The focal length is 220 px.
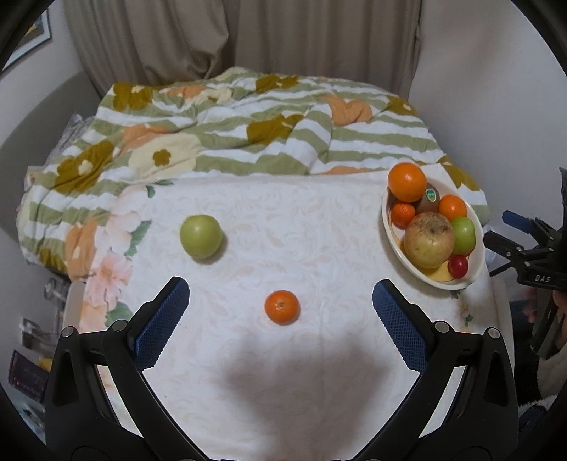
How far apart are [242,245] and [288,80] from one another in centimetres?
105.1

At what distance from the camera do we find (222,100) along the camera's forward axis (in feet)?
2.84

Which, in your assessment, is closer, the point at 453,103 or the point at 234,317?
the point at 234,317

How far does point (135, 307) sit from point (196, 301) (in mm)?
96

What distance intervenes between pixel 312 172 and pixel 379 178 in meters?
0.26

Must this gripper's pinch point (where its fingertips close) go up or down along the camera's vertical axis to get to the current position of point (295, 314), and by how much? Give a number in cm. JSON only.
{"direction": "down", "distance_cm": 6.8}

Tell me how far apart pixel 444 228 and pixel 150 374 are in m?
0.40

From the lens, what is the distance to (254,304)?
23.8 cm

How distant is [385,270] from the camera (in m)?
0.26

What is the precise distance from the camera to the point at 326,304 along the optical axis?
9.33 inches

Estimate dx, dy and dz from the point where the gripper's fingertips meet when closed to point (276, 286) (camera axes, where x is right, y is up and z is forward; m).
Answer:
(-0.006, -0.048, 0.121)

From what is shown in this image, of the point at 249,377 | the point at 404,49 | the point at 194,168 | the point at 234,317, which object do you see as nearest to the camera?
the point at 249,377

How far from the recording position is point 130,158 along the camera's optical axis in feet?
2.04

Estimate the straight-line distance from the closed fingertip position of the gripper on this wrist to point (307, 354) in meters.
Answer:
0.14

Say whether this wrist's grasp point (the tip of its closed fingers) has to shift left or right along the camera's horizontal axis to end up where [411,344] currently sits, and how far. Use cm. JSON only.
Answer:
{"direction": "right", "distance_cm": 5.2}

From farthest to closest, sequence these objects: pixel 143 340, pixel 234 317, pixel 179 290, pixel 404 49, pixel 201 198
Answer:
pixel 404 49 > pixel 201 198 > pixel 234 317 > pixel 179 290 > pixel 143 340

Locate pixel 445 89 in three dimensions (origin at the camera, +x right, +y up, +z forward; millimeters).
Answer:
(809, 628, 708)

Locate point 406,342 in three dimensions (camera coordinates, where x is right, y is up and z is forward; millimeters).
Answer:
(52, -52, 68)

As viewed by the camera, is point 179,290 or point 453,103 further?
point 453,103

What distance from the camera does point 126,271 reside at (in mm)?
255

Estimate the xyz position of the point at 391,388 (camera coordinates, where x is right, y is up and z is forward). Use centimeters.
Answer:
(12.7, -19.8, 17.0)

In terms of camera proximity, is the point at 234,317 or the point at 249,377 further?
the point at 234,317

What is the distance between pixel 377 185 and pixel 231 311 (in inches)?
11.63

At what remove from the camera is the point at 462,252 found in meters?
0.22

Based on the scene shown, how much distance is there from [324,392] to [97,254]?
0.39m

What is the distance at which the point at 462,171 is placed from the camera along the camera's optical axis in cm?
48.2

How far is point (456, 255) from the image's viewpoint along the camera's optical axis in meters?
0.23
